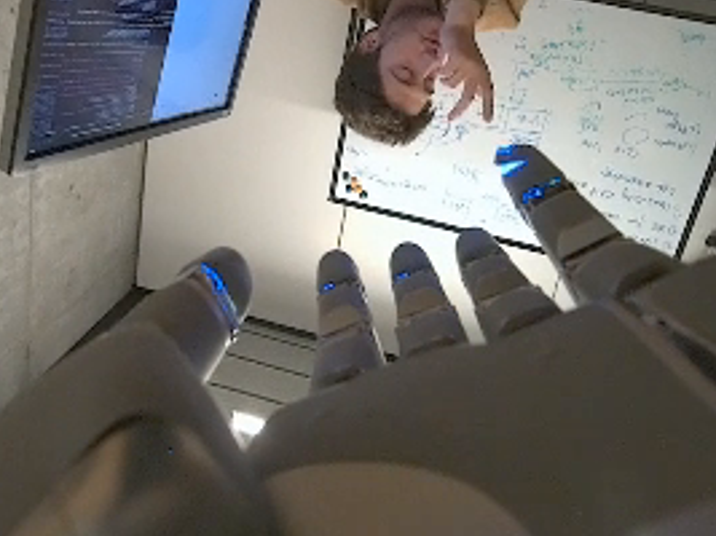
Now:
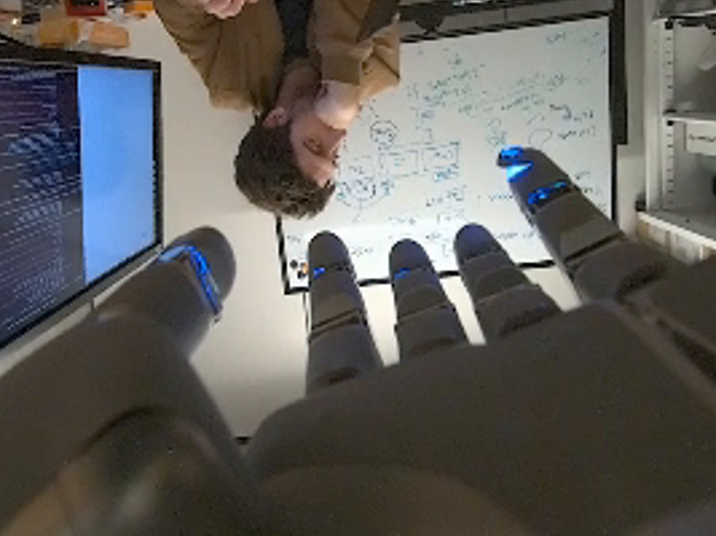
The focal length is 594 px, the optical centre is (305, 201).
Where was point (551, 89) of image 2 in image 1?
[665, 91]
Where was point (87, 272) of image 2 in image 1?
[154, 111]
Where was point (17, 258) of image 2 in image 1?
[96, 71]
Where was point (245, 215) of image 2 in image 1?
[312, 112]
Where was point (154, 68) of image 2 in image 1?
out of view
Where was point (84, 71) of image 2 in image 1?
out of view
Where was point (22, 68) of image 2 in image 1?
out of view
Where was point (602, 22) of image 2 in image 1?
out of view
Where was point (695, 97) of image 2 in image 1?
out of view
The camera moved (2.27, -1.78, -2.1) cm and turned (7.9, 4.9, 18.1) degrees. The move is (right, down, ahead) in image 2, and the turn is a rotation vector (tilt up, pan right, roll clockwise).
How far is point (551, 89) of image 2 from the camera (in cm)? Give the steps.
In image 1: (665, 91)
Lens distortion: small, but non-square pixels can throw off triangulation
Depth by eye ~ 197.8 cm
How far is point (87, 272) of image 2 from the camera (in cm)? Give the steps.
In image 1: (154, 111)
Lens distortion: small, but non-square pixels can throw off triangulation
Depth by eye ~ 100.0 cm
